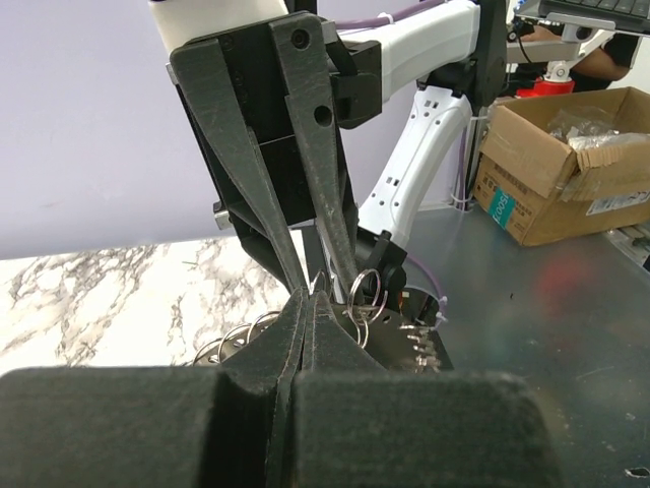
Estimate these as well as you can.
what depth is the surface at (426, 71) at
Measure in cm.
About 39.3 cm
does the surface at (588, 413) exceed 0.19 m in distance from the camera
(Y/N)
Y
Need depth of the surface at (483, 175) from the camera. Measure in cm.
About 75.3 cm
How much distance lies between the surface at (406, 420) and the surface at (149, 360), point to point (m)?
About 0.568 m
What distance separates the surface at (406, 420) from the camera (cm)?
About 3.1 cm
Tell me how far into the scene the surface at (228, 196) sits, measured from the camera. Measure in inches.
About 7.8 in
